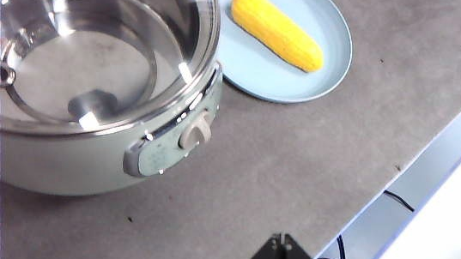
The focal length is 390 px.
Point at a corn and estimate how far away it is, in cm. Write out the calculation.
Location: (254, 13)
Edges: (266, 46), (289, 18)
Size in the image = √((289 - 266)² + (46 - 18)²) = 36 px
Actual size ≈ 4.4 cm
Distance = focal length × actual size / size in the image = 390 × 4.4 / 36 = 47.7 cm
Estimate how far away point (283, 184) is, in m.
0.440
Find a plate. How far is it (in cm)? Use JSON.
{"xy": [252, 67], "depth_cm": 47.8}
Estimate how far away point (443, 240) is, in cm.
49.5
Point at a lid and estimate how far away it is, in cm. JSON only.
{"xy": [96, 60], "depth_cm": 38.9}
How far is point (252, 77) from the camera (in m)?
0.472
